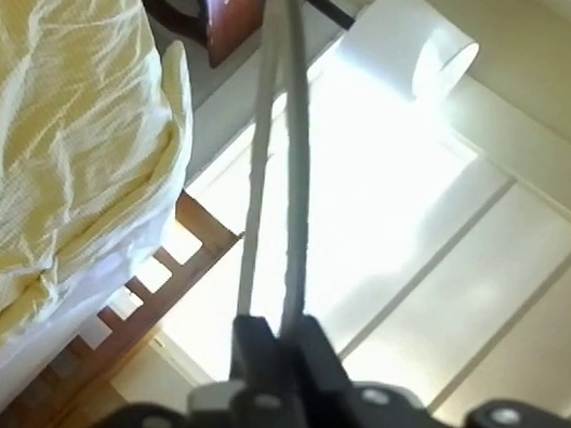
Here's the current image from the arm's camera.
The point at column 18, row 345 — depth?
A: 3.4 ft
B: 5.0 ft
-> B: 5.0 ft
Where along the depth axis is the point at column 234, row 200, counting from the camera?
A: 1.3 ft
B: 4.1 ft
C: 7.3 ft
D: 2.3 ft
-> C: 7.3 ft
How far back from the lens is the point at column 51, row 365?
A: 3.6 ft
B: 6.0 ft
C: 9.9 ft
D: 16.4 ft
-> B: 6.0 ft
At what distance from the camera does the point at column 488, row 298 appear?
A: 12.4 ft
B: 21.9 ft
C: 4.0 ft
D: 7.0 ft
-> D: 7.0 ft
Order the point at column 103, row 235 and the point at column 384, row 259 by distance to the camera: which is closest?
A: the point at column 103, row 235
B: the point at column 384, row 259
-> A: the point at column 103, row 235
Depth estimate for the point at column 149, row 338, please.
A: 6.4 ft
B: 4.1 ft
C: 2.6 ft
D: 9.9 ft
-> A: 6.4 ft
